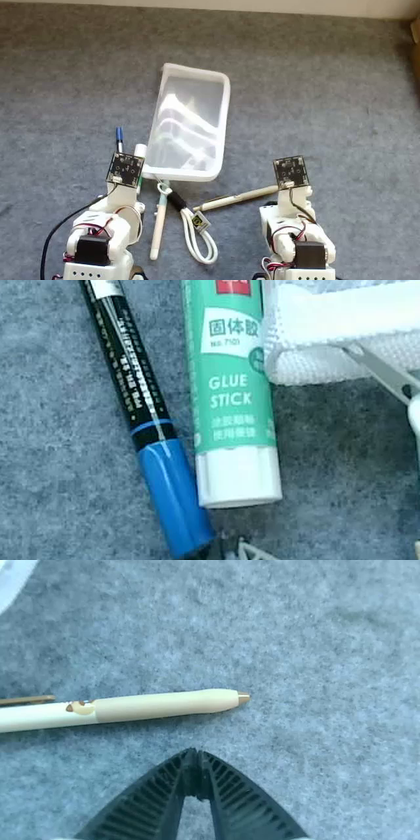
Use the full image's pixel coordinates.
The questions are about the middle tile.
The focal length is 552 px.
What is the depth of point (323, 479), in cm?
14.3
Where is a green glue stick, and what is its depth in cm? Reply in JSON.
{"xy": [231, 349], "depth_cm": 12.9}
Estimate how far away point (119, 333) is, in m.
0.149
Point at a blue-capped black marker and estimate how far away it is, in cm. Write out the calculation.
Pixel: (121, 358)
Endpoints: (109, 368), (146, 356)
Size in pixels = sqrt((146 - 109)**2 + (368 - 356)**2) = 39 px
Physical size ~ 1.1 cm
Distance from the camera = focal length * physical size / size in pixels = 552 * 1.1 / 39 = 15.6 cm
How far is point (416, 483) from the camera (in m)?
0.141
